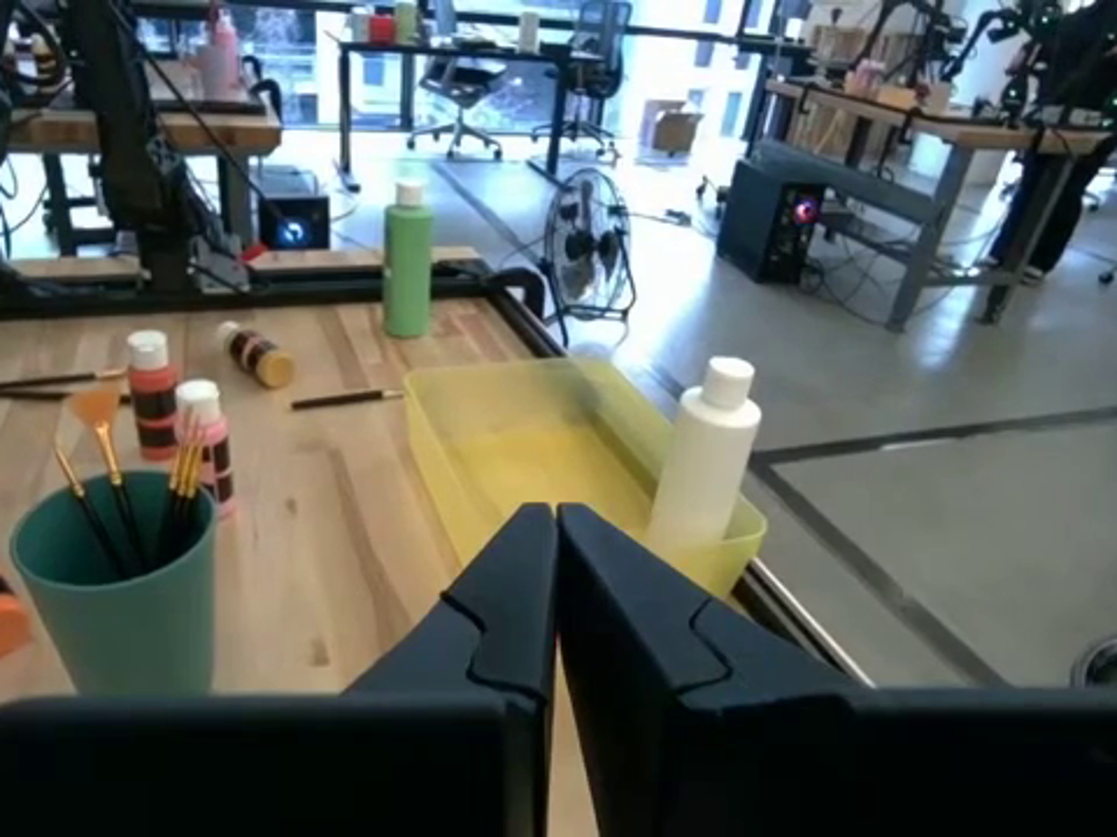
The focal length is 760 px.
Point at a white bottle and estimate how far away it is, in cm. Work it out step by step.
Location: (717, 421)
Endpoints: (670, 448), (744, 469)
Apparent size = √((744 - 670)² + (469 - 448)²) = 77 px
Actual size ≈ 4.6 cm
Distance from the camera = focal length · actual size / apparent size = 760 · 4.6 / 77 = 45.4 cm
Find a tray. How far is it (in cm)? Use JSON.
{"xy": [536, 431], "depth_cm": 67.7}
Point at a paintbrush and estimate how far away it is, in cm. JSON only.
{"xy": [75, 487], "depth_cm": 36.3}
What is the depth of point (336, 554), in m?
0.518
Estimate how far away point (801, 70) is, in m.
3.875
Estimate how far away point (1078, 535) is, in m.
2.037
